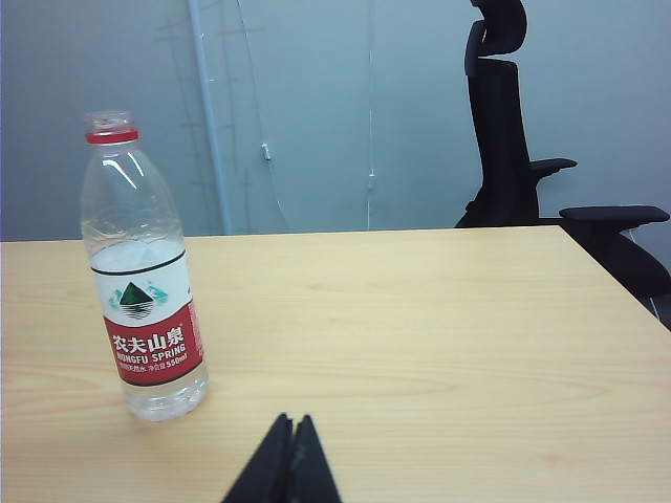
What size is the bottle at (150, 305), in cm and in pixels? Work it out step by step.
True span: about 22.4 cm
Endpoints: (101, 112), (178, 415)
Apparent span = sqrt((178 - 101)^2 + (415 - 112)^2) = 313 px
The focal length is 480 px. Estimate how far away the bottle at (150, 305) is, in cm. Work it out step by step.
Distance = focal length * true span / apparent span = 480 * 22.4 / 313 = 34.4 cm
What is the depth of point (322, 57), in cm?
177.3
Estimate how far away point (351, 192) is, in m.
1.908
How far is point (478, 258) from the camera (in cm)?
62.1
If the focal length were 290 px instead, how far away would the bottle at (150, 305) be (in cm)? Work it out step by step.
Distance = focal length * true span / apparent span = 290 * 22.4 / 313 = 20.8 cm
